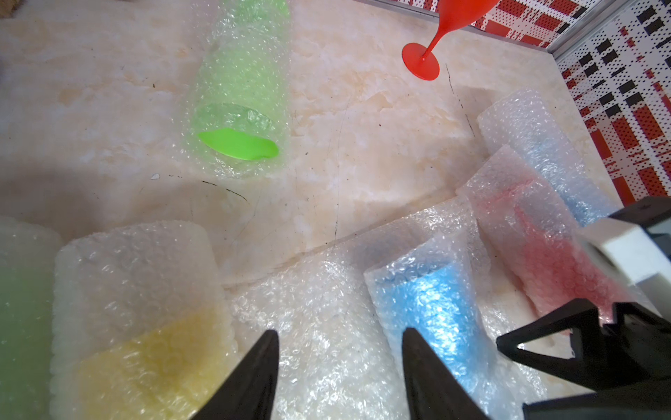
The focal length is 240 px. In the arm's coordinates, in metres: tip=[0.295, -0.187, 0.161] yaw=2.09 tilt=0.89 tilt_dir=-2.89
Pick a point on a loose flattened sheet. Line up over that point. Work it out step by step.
Loose flattened sheet: pixel (319, 309)
Going straight down, the gripper lands at: (292, 321)
Gap right in the picture: about 0.027 m
Gap up in the picture: about 0.010 m
Picture right, in the arm's axes = (cos(yaw), sin(yaw)) = (cos(2.09), sin(2.09)) = (-0.496, 0.868)
Picture up, in the arm's axes = (-sin(yaw), cos(yaw)) = (-0.868, -0.496)
Move = gap right * picture right + gap up * picture up = 0.027 * (-0.496, 0.868) + 0.010 * (-0.868, -0.496) = (-0.022, 0.018) m
New position = tip + move = (0.295, -0.187) + (-0.022, 0.018) = (0.273, -0.169) m
Length of the move = sqrt((-0.022)^2 + 0.018^2) = 0.028 m
Lined up already (within 0.02 m)? 0.028 >= 0.02, so no
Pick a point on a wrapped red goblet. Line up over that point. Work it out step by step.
Wrapped red goblet: pixel (544, 247)
Going straight down, the gripper lands at: (292, 321)
Gap right in the picture: about 0.280 m
Gap up in the picture: about 0.071 m
Picture right, in the arm's axes = (cos(yaw), sin(yaw)) = (cos(2.09), sin(2.09)) = (-0.496, 0.868)
Picture up, in the arm's axes = (-sin(yaw), cos(yaw)) = (-0.868, -0.496)
Move = gap right * picture right + gap up * picture up = 0.280 * (-0.496, 0.868) + 0.071 * (-0.868, -0.496) = (-0.201, 0.208) m
New position = tip + move = (0.295, -0.187) + (-0.201, 0.208) = (0.094, 0.021) m
Length of the move = sqrt((-0.201)^2 + 0.208^2) = 0.289 m
Lined up already (within 0.02 m)? 0.289 >= 0.02, so no
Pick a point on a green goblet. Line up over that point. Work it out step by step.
Green goblet: pixel (239, 73)
Going straight down, the gripper lands at: (292, 321)
Gap right in the picture: about -0.066 m
Gap up in the picture: about 0.184 m
Picture right, in the arm's axes = (cos(yaw), sin(yaw)) = (cos(2.09), sin(2.09)) = (-0.496, 0.868)
Picture up, in the arm's axes = (-sin(yaw), cos(yaw)) = (-0.868, -0.496)
Move = gap right * picture right + gap up * picture up = -0.066 * (-0.496, 0.868) + 0.184 * (-0.868, -0.496) = (-0.127, -0.149) m
New position = tip + move = (0.295, -0.187) + (-0.127, -0.149) = (0.168, -0.336) m
Length of the move = sqrt((-0.127)^2 + (-0.149)^2) = 0.196 m
Lined up already (within 0.02 m)? 0.196 >= 0.02, so no
